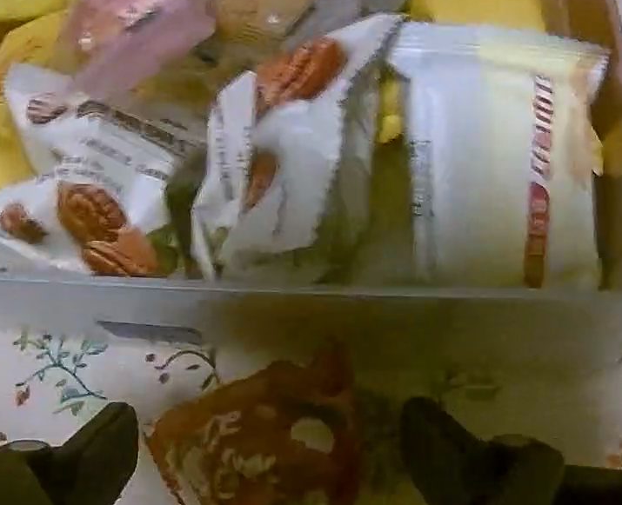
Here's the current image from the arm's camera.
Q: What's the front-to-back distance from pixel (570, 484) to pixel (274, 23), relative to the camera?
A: 0.106 meters
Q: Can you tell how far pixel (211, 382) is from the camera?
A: 0.182 meters
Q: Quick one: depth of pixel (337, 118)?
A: 0.136 meters
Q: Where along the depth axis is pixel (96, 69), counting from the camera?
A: 0.162 meters
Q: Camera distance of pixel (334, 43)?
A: 0.154 meters
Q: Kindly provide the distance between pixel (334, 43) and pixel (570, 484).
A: 0.115 meters
